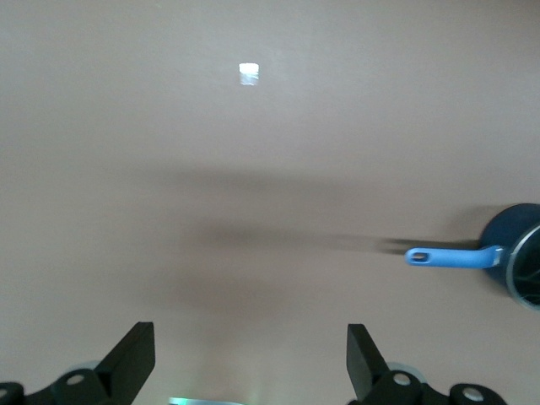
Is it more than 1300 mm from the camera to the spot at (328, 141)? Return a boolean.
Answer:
false
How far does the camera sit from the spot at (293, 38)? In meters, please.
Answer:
roughly 0.493 m
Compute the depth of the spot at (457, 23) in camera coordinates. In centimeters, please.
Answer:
roughly 49.2 cm
